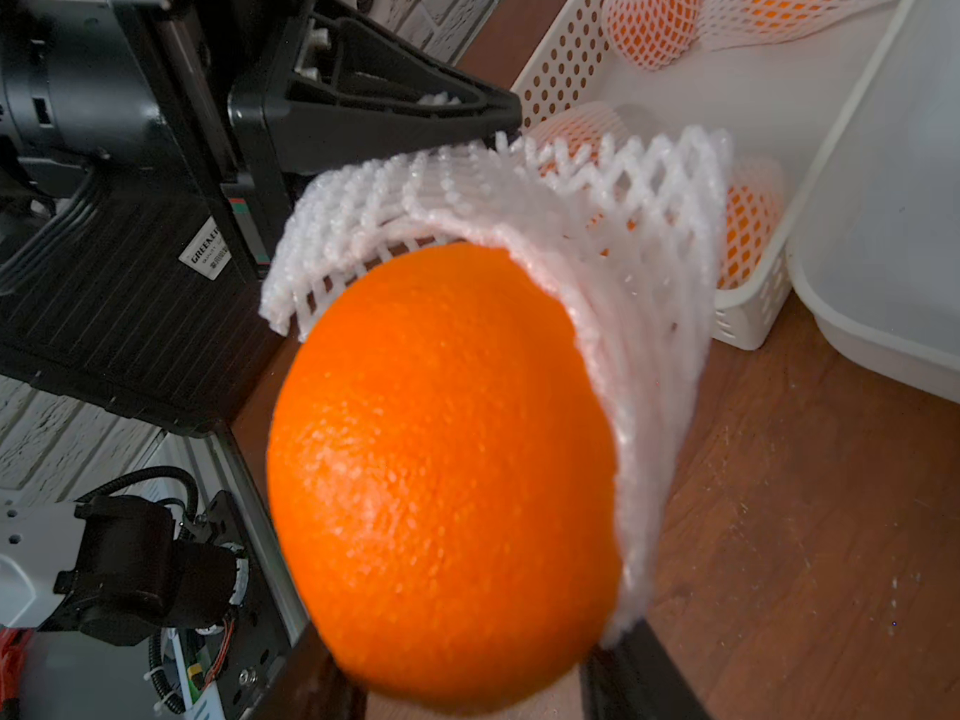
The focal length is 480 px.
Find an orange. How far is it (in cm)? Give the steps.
Pixel: (442, 457)
Endpoints: (282, 544), (608, 423)
Apparent span = √((608 − 282)² + (544 − 423)²) = 348 px
Real span ≈ 4.8 cm
Distance = focal length × real span / apparent span = 480 × 4.8 / 348 = 6.6 cm
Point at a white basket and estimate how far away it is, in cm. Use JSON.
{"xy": [771, 93], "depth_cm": 35.5}
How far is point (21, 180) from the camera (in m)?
0.148
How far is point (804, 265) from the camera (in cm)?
23.8
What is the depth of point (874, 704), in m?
0.202
